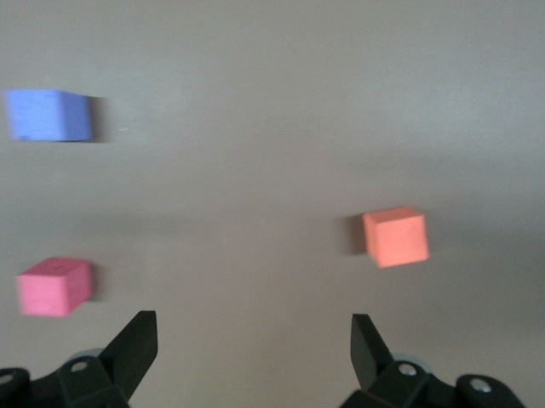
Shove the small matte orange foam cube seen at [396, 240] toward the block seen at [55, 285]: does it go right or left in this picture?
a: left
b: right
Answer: a
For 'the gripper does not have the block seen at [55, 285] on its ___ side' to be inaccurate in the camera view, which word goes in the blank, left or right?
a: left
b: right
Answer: a
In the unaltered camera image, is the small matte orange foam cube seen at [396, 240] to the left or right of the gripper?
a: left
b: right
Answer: b
